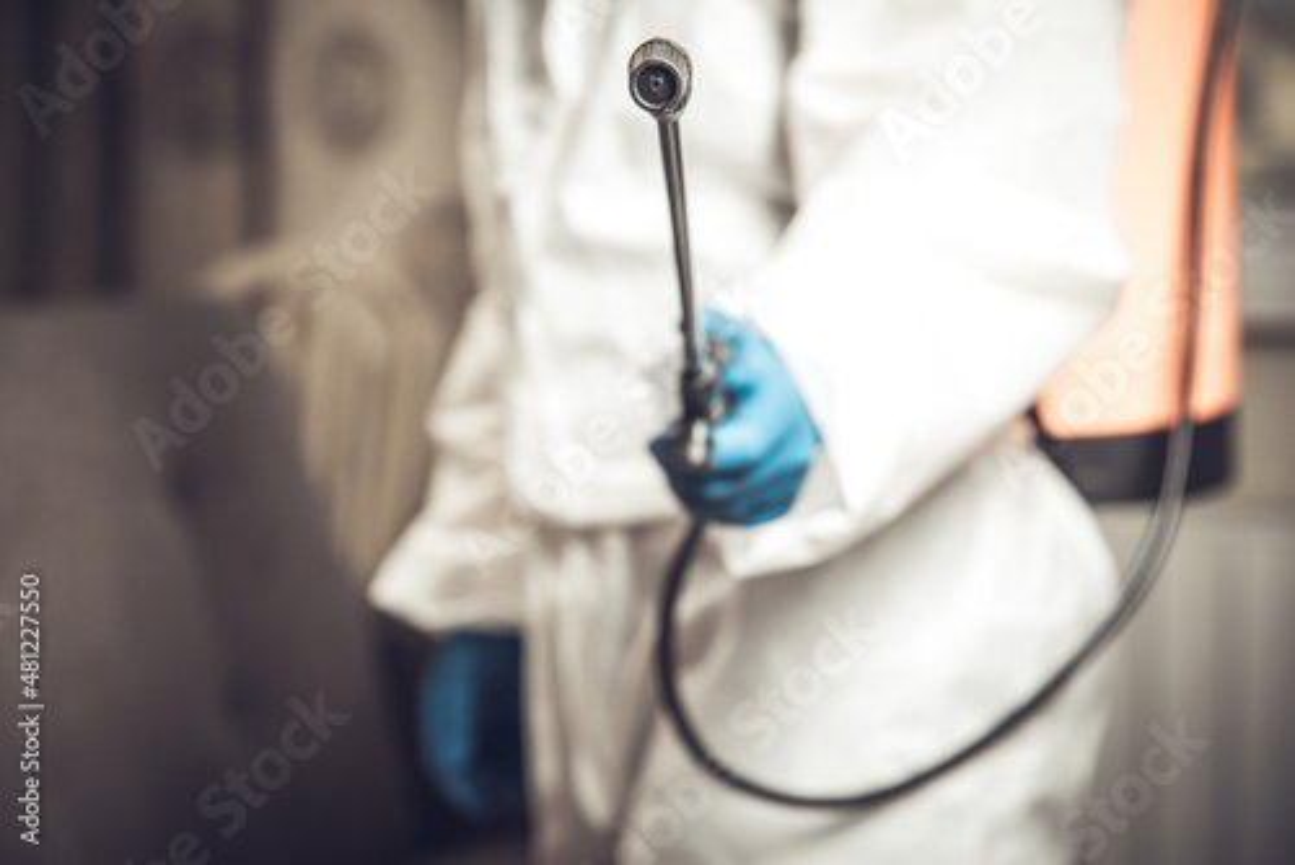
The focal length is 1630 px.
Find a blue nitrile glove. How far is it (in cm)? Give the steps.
Position in the image: (749, 436)
Edge pixels: (739, 524), (760, 335)
Span in pixels = √((760 - 739)² + (524 - 335)²) = 190 px
Physical span ≈ 10.5 cm
Depth = focal length × physical span / span in pixels = 1630 × 10.5 / 190 = 90.1 cm
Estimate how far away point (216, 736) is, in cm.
124.2
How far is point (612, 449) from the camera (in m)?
1.070
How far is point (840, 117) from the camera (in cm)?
97.7
